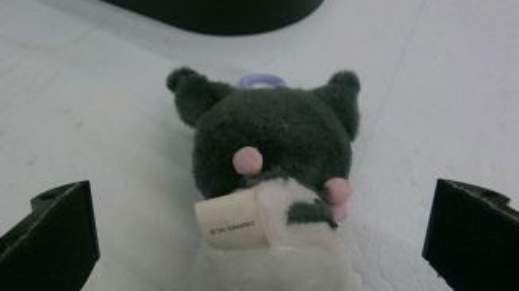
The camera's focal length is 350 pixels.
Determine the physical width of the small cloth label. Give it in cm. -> about 1.7 cm
